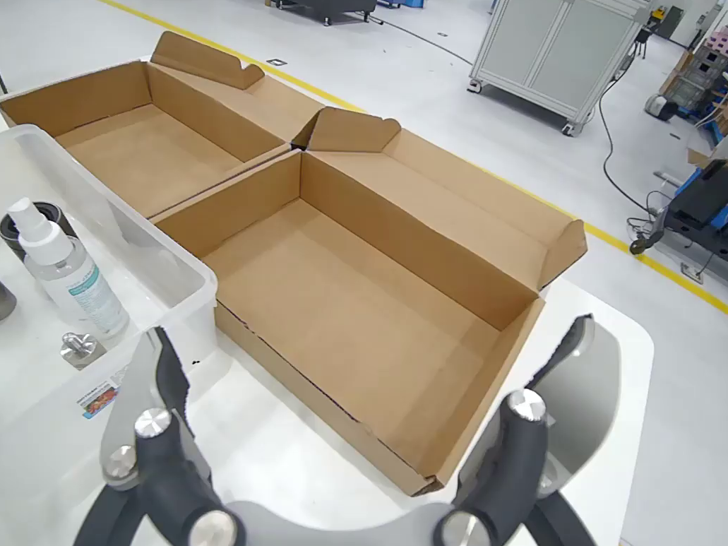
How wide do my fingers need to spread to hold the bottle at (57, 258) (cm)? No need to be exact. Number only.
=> 4
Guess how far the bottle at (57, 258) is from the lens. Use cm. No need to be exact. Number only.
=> 23
